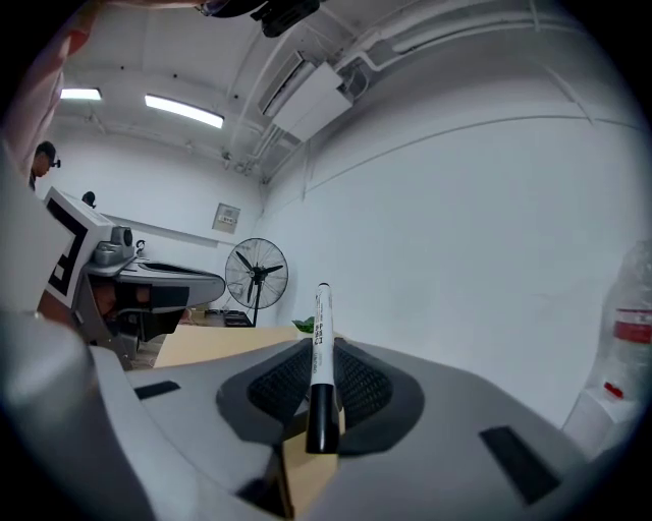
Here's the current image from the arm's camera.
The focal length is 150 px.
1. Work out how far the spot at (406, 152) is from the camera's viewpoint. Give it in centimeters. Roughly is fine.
The camera is 83 centimeters from the spot at (406, 152).
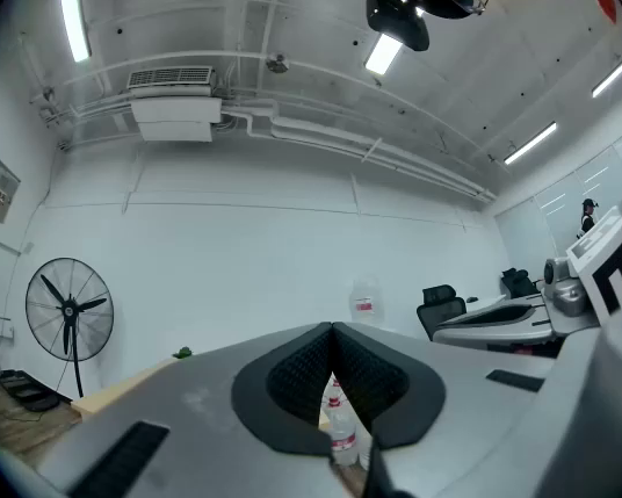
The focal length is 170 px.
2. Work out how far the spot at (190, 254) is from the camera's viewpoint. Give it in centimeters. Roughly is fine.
The camera is 137 centimeters from the spot at (190, 254).
